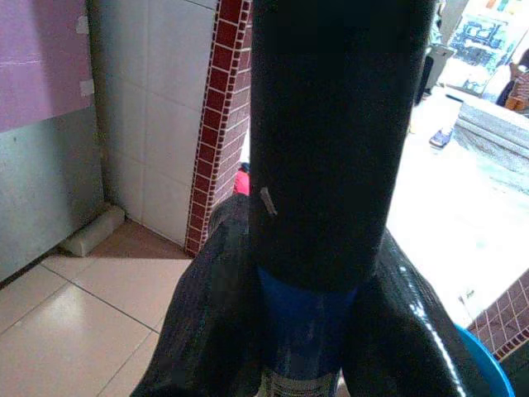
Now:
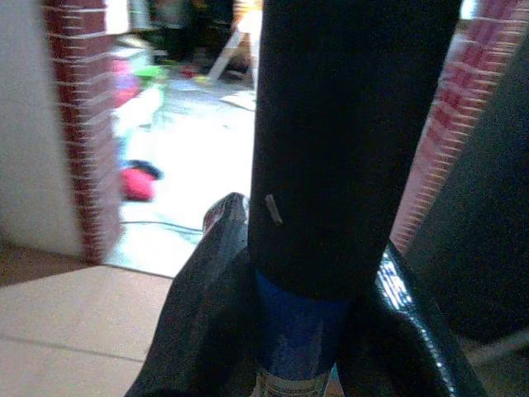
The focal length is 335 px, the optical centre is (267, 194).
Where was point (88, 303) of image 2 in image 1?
hidden
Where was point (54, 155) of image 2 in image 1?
[189, 152]
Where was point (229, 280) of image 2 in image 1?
on the gripper
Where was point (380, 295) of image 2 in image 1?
on the gripper
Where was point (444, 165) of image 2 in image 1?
out of view
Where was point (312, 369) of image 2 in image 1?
on the gripper
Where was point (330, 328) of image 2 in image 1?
on the gripper
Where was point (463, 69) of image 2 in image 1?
out of view
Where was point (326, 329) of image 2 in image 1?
on the gripper
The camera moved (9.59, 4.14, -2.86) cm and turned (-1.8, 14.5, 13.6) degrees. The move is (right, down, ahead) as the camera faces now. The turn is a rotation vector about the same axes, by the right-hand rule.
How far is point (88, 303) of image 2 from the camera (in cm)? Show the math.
Same point in image 1: hidden, so can't triangulate
Depth ≈ 95.1 cm
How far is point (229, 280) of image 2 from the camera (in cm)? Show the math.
Same point in image 1: it moves with the camera, so can't triangulate
Depth ≈ 6.0 cm
